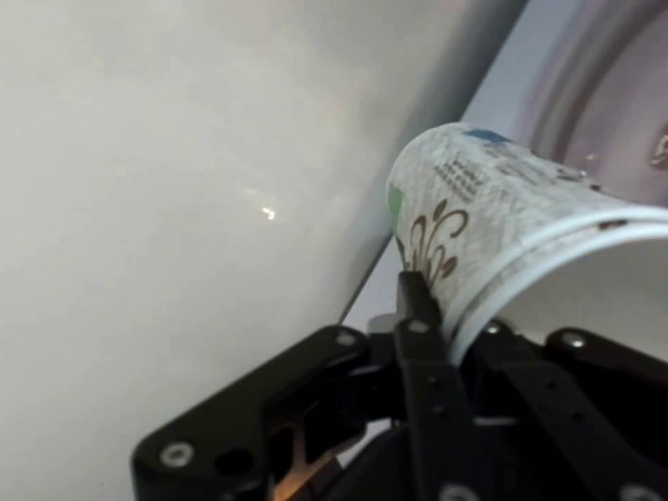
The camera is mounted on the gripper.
Prompt: Estimate depth: the cup at (497,198). Round it.
Response: The depth is 14 cm.

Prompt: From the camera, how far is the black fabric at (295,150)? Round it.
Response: I can't tell, because I don't see any black fabric.

